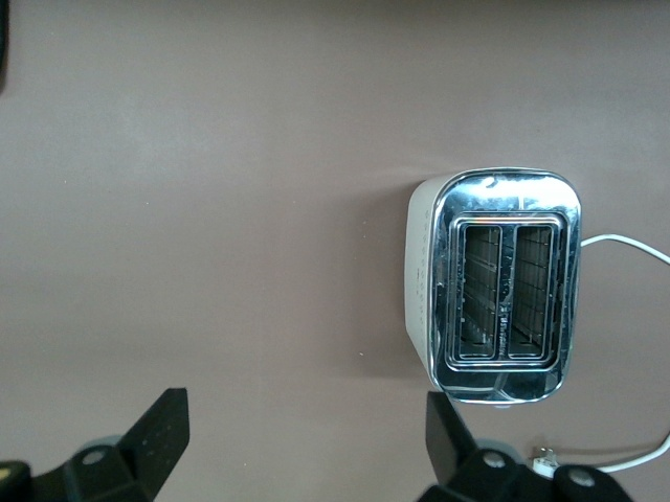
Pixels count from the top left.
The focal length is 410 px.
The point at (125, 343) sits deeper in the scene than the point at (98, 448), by 493 millimetres.
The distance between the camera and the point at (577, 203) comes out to 404 millimetres.
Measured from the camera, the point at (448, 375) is 425 millimetres away.
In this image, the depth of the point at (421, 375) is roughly 615 millimetres.
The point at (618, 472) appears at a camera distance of 632 millimetres.
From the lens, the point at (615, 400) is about 617 millimetres away.
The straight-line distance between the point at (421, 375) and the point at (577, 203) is 337 millimetres.
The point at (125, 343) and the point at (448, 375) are 475 millimetres apart.
